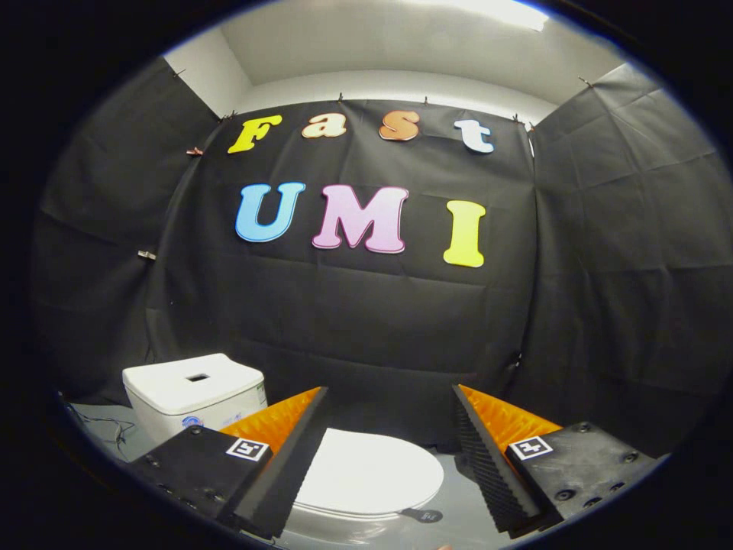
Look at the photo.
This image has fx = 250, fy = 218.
The spot at (488, 216) lies at roughly 93.5 centimetres from the camera.
The spot at (453, 262) lies at roughly 92.5 centimetres from the camera.
The spot at (521, 167) lies at roughly 95.0 centimetres from the camera.
The spot at (523, 208) lies at roughly 92.7 centimetres from the camera.
The spot at (470, 106) lies at roughly 102.3 centimetres from the camera.
The spot at (550, 240) lies at roughly 83.6 centimetres from the camera.
The real-world distance between the spot at (521, 167) and the spot at (550, 240) is approximately 47.5 centimetres.
The estimated depth of the spot at (289, 119) from the camera is 108.3 centimetres.
